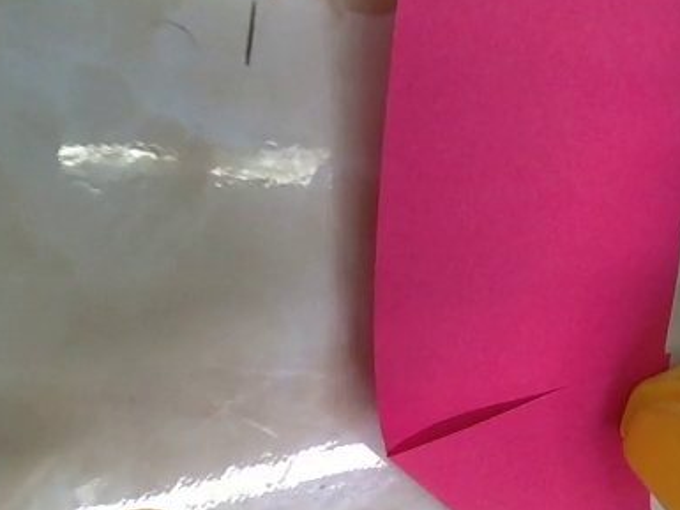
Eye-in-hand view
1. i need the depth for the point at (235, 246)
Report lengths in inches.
4.8 inches
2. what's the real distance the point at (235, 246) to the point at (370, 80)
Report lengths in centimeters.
3.9 centimeters
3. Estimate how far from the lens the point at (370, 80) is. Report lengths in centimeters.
12.9 centimeters
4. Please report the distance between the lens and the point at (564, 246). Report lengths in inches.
6.0 inches
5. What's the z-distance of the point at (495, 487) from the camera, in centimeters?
15.5 centimeters
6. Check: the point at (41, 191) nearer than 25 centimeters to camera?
Yes
